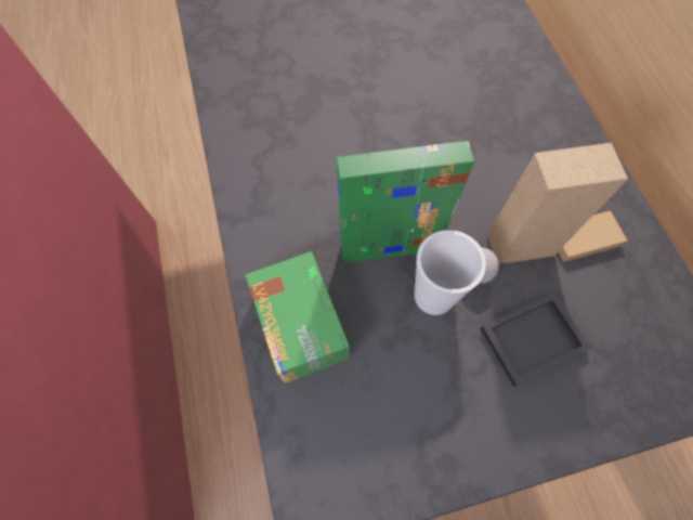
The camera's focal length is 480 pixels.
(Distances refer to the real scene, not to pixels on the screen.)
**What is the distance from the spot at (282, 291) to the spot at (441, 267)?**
~18.8 cm

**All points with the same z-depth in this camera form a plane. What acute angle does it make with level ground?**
~24°

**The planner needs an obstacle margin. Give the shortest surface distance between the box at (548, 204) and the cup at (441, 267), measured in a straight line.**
~5.6 cm

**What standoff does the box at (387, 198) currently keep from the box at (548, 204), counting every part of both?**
~6.6 cm

